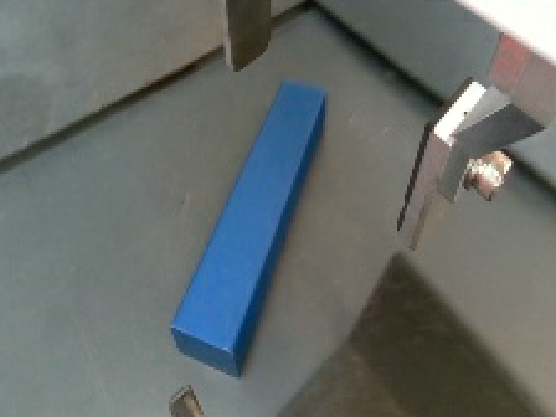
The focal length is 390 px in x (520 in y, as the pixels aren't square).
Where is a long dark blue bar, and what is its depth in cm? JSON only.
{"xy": [217, 321], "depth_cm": 17.7}
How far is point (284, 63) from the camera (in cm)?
31.6
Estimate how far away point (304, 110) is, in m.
0.253
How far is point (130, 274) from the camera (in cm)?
21.4
